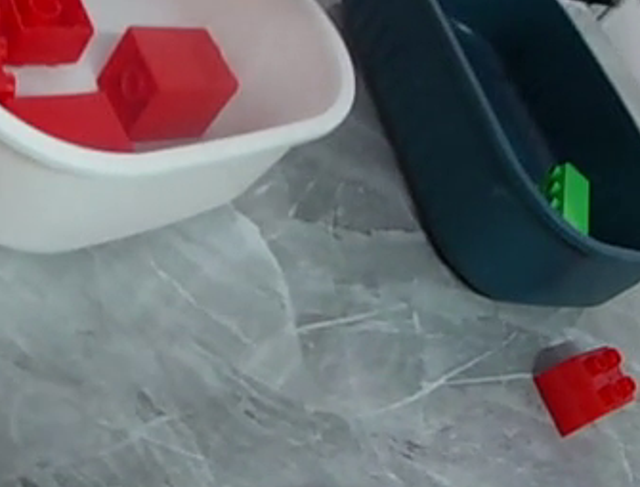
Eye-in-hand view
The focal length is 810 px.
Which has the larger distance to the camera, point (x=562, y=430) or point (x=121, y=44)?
point (x=562, y=430)
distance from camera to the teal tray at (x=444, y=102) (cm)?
36.2
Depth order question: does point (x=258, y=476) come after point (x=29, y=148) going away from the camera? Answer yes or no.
Yes
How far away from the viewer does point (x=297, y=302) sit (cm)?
30.4
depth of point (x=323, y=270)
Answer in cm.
32.3
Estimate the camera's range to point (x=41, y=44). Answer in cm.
27.5
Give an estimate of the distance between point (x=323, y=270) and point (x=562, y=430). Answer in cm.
13.7
